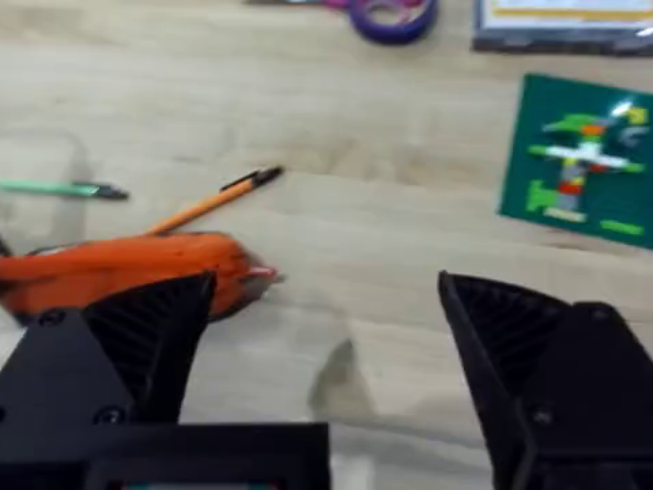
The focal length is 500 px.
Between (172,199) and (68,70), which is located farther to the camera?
(68,70)

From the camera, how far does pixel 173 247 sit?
0.388m

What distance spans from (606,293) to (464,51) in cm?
28.0

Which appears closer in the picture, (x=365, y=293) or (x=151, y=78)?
(x=365, y=293)

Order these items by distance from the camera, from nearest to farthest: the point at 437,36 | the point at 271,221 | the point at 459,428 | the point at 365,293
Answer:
the point at 459,428 < the point at 365,293 < the point at 271,221 < the point at 437,36

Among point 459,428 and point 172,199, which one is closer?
point 459,428

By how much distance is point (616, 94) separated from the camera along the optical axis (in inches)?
19.14

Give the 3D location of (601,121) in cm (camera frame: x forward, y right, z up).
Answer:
(45.3, 25.1, 11.2)

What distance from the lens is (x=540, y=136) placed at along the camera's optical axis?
1.572ft

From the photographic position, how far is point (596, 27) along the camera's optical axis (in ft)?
1.564

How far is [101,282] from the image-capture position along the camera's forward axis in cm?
39.5

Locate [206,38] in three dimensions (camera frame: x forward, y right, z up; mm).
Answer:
(560, -137, 234)

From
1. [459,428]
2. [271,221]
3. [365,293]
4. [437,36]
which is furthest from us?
[437,36]

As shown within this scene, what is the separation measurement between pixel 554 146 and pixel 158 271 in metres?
0.376

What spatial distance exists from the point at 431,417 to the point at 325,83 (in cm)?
34.5

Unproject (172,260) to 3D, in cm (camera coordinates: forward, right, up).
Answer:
(38.2, -11.9, -1.2)

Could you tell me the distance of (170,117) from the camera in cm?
53.1

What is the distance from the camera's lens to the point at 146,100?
1.775ft

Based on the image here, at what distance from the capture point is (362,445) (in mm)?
413

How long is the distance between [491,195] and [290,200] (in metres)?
0.192

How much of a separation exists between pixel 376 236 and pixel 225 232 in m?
0.146

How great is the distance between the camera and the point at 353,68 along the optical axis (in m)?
0.529

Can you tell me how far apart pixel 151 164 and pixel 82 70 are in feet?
0.518
